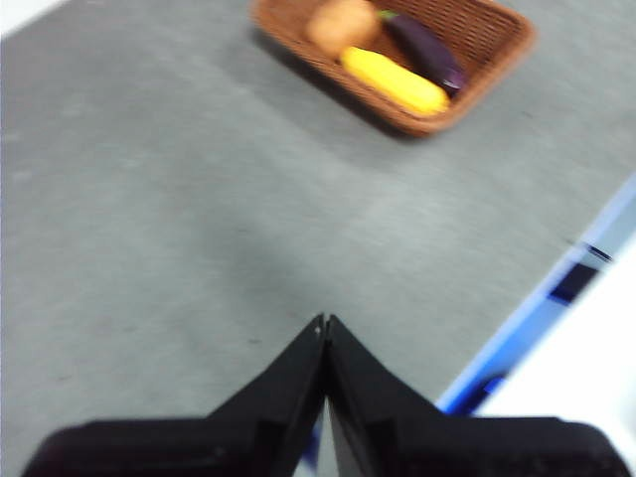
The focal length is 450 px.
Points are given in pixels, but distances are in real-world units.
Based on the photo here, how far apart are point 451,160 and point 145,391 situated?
15.16 inches

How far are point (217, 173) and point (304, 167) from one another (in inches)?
3.98

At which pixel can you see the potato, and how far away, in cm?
(339, 23), 55.9 cm

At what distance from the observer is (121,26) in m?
0.657

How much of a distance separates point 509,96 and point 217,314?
40.8 cm

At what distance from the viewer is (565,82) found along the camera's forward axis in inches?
20.80

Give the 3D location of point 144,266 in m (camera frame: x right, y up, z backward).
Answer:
(-0.188, -0.029, -0.471)

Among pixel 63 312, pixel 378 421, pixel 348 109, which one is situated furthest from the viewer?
pixel 348 109

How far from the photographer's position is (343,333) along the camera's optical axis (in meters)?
0.116

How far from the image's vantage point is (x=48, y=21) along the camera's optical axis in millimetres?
680

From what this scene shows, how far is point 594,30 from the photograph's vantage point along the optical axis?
0.562 meters

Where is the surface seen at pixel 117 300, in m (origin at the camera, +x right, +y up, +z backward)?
(-0.209, -0.062, -0.457)

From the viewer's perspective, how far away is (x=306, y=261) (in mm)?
456

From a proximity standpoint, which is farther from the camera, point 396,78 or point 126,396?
point 396,78

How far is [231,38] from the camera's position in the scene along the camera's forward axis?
0.622 m

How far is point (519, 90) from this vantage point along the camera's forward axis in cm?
52.9

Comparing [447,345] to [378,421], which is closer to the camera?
[378,421]

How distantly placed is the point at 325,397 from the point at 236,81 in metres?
0.534

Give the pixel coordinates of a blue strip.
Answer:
(537,329)
